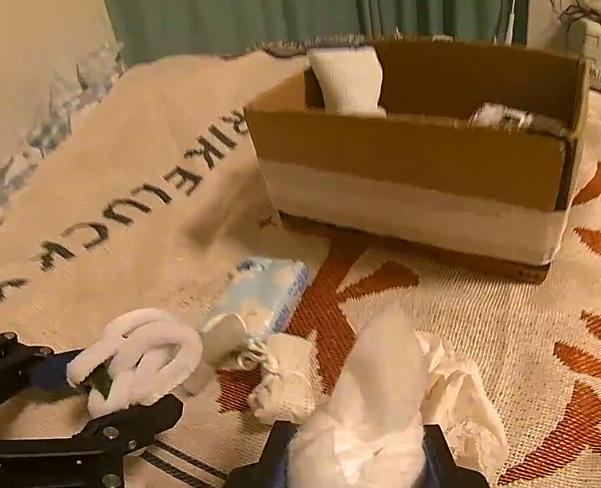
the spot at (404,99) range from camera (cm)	38.9
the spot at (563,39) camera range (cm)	154.9
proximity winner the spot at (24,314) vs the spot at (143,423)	spot at (143,423)
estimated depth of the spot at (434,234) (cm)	24.9
